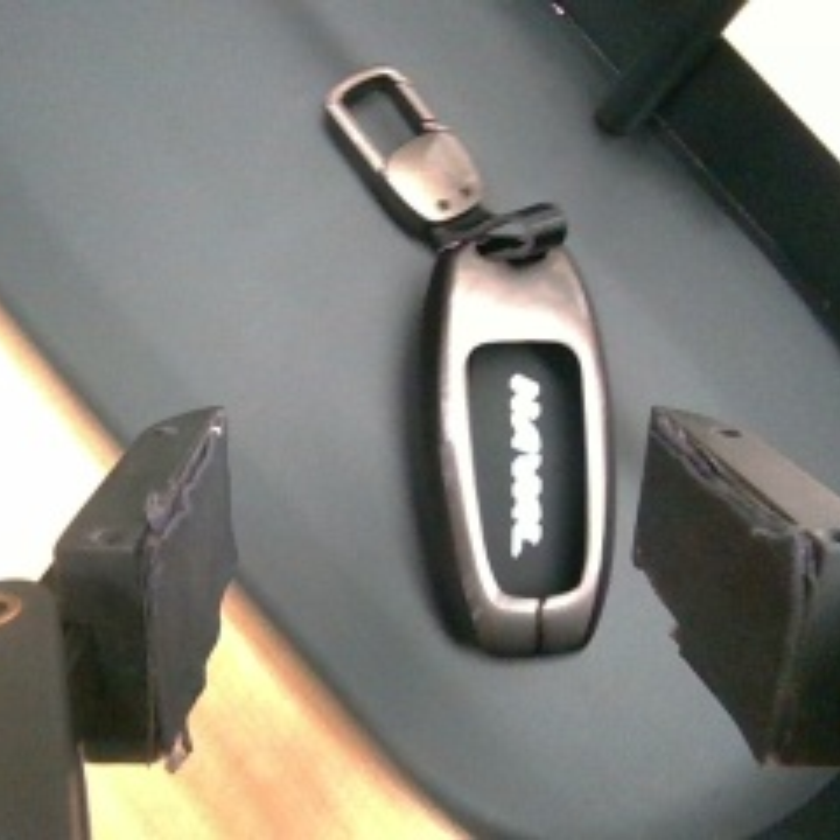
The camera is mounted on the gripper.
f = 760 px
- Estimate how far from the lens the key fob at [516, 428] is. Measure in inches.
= 6.4
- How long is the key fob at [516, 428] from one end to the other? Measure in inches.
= 3.3
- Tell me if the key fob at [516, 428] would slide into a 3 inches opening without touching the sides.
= yes
